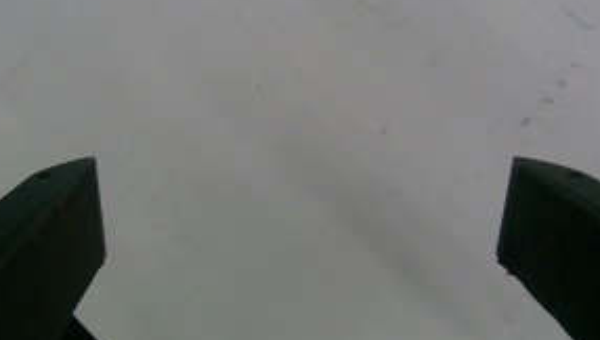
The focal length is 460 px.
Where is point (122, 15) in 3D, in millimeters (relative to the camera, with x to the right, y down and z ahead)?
(-85, -74, 209)

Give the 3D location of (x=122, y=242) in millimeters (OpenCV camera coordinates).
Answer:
(-84, 34, 211)

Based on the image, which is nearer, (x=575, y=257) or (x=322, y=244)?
(x=575, y=257)

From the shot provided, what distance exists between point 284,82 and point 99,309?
5.43 inches

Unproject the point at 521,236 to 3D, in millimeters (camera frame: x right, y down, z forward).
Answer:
(45, 13, 97)

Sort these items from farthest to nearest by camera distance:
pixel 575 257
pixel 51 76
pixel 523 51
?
pixel 51 76 → pixel 523 51 → pixel 575 257

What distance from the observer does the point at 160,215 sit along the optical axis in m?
0.21

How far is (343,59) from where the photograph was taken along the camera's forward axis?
20.0 cm

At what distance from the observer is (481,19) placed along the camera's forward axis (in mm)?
195

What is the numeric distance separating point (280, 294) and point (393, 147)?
0.08 meters

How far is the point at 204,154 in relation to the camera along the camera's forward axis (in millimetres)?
206

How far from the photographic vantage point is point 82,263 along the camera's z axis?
0.09m

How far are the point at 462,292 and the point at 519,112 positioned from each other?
3.05 inches

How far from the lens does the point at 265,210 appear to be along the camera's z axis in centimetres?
20.4

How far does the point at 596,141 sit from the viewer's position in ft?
0.62

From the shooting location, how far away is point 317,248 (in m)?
0.20

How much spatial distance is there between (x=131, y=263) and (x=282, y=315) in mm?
74

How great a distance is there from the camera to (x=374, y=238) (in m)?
0.20

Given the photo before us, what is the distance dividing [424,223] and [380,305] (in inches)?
1.55

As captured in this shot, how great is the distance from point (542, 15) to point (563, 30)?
10mm

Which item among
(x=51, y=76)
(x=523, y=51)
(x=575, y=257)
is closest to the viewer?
(x=575, y=257)

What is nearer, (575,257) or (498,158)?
(575,257)
